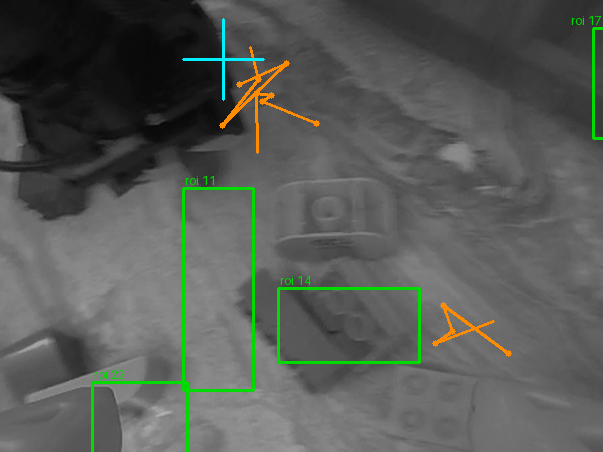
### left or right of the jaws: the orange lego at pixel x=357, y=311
Right

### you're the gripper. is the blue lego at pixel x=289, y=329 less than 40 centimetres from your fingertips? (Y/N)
Y

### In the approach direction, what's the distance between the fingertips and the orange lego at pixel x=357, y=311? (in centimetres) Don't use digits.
Fourteen centimetres

